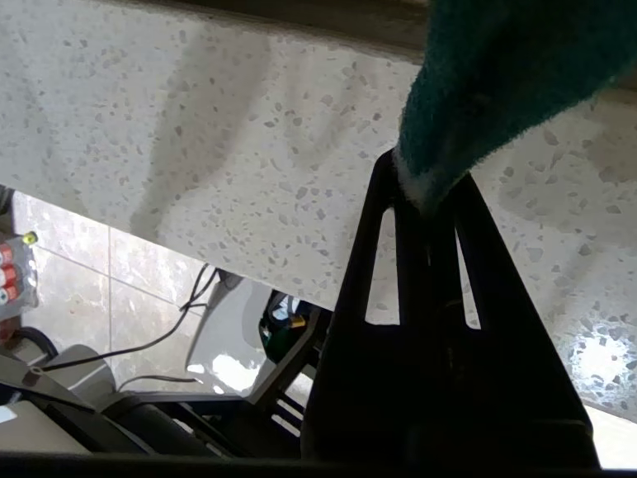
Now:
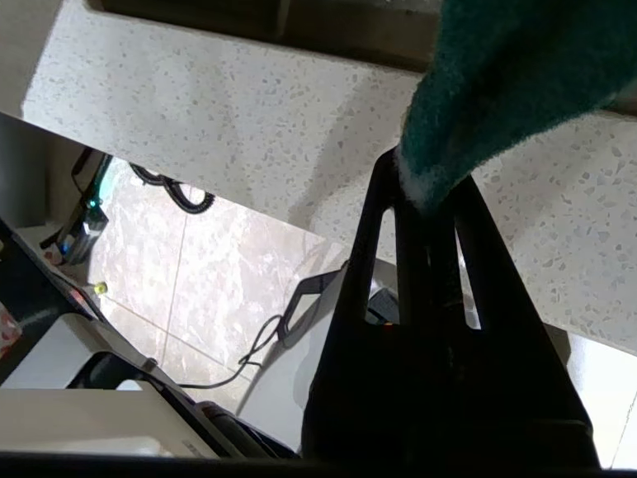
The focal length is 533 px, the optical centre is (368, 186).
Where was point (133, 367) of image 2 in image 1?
[7, 387]
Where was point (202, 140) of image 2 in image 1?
[6, 128]
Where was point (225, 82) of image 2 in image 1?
[17, 45]
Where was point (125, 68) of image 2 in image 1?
out of view
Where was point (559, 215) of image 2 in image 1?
hidden
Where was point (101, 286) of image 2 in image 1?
[31, 235]
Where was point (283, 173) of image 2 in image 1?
[114, 171]
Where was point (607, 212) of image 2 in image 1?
[540, 222]
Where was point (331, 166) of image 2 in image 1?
[172, 161]
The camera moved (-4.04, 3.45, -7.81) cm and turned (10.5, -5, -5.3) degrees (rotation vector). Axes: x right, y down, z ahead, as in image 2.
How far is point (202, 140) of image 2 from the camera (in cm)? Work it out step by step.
Same point in image 1: (6, 128)
Lens distortion: small
Corrected for the turn = (6, 128) rotated by (-10.5, 5, 5.3) degrees = (75, 197)
Shift in x = 75 - 202 = -127 px
Pixels from centre = 75 - 368 = -293 px
Depth = (focal length × move right - pixels from centre × move ahead) / shift = (533 × (-4.04) - (-293) × (-7.81)) / (-127) = (-2153.32 - 2288.33) / (-127) = -4441.65 / (-127) = 35.0 cm
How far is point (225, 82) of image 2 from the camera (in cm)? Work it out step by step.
Same point in image 1: (17, 45)
Lens distortion: small
Corrected for the turn = (17, 45) rotated by (-10.5, 5, 5.3) degrees = (99, 123)
Shift in x = 99 - 225 = -126 px
Pixels from centre = 99 - 368 = -269 px
Depth = (focal length × move right - pixels from centre × move ahead) / shift = (533 × (-4.04) - (-269) × (-7.81)) / (-126) = (-2153.32 - 2100.89) / (-126) = -4254.21 / (-126) = 33.8 cm
